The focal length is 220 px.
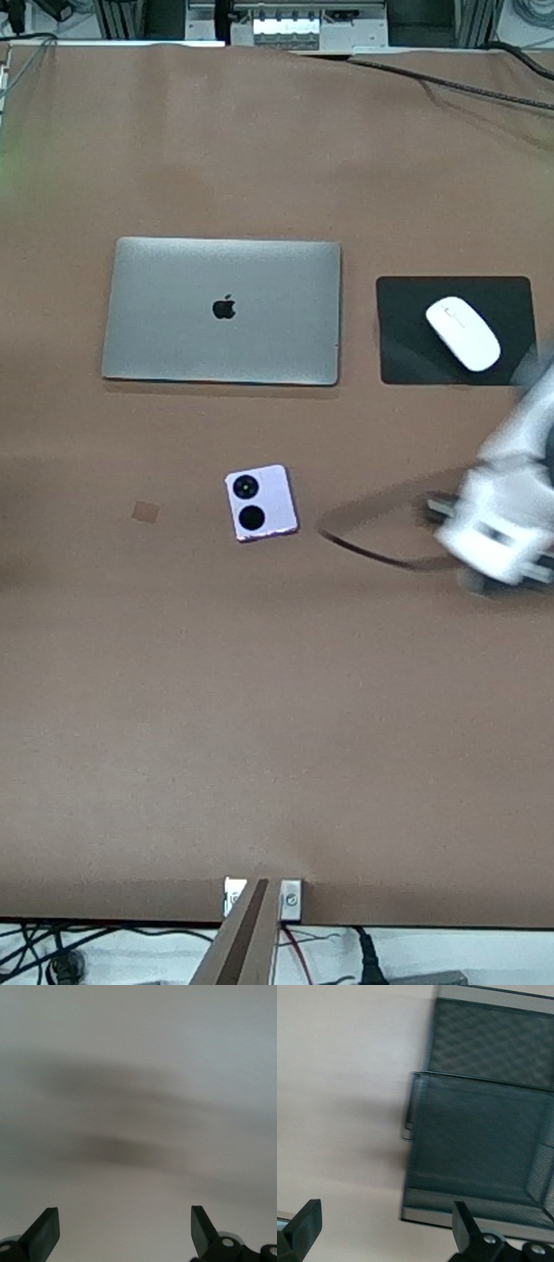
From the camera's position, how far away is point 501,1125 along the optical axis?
0.430 m

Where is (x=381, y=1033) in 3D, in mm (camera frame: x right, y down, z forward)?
(-61, -162, 399)

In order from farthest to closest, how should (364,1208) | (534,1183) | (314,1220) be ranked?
1. (364,1208)
2. (534,1183)
3. (314,1220)

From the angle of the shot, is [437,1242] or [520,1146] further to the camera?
[437,1242]

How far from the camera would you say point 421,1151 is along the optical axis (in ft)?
1.434

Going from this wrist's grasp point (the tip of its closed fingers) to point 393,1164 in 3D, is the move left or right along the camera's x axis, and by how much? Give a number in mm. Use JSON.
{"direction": "left", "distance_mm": 25}

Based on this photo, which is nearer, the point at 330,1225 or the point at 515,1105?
the point at 515,1105

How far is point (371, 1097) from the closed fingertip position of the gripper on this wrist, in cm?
28.7

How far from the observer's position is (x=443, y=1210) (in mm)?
327

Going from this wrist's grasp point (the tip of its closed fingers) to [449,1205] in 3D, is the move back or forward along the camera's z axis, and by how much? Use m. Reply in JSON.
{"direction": "forward", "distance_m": 0.177}

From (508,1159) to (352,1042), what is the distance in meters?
0.369

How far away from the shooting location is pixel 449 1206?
336 millimetres

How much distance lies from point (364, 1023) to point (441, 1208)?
0.337 meters

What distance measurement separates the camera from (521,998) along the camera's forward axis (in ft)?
1.285

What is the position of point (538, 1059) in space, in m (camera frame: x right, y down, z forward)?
(0.220, -0.115, 0.409)

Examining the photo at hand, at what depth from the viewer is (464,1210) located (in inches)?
5.28

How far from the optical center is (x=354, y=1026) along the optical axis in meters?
0.396

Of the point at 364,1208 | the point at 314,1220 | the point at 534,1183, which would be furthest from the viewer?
the point at 364,1208

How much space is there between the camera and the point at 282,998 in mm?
384

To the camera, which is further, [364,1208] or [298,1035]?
[364,1208]

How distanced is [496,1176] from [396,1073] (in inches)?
11.02

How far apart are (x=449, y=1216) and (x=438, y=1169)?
0.135 metres

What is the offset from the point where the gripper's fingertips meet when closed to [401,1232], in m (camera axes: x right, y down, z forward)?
(-0.010, 0.172, 0.310)

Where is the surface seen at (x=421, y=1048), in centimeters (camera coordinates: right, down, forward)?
(1.0, -13.6, 40.5)

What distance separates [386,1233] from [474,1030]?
439 millimetres

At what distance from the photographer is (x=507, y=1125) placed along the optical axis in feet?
1.411

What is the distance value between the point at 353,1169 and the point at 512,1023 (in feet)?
1.318
